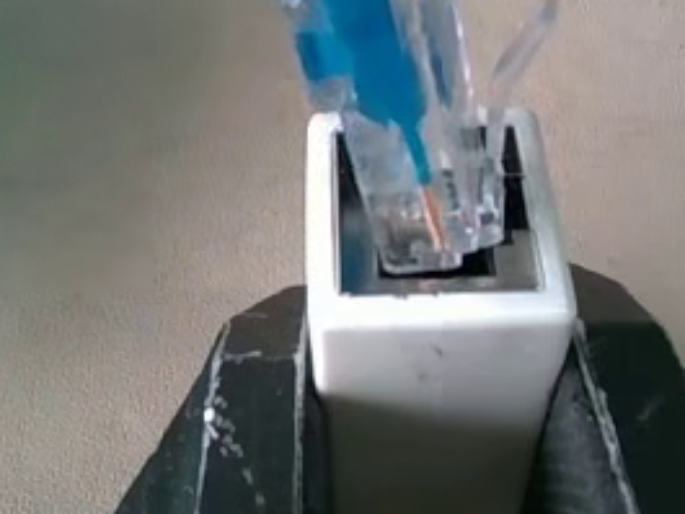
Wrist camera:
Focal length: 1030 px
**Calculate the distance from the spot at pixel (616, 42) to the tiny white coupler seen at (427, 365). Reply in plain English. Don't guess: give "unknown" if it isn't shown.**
The estimated distance from the tiny white coupler seen at (427, 365) to the spot at pixel (616, 42) is 0.072 metres.

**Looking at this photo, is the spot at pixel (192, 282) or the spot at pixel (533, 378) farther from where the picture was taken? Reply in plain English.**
Between the spot at pixel (192, 282) and the spot at pixel (533, 378), the one lying at greater depth is the spot at pixel (192, 282).

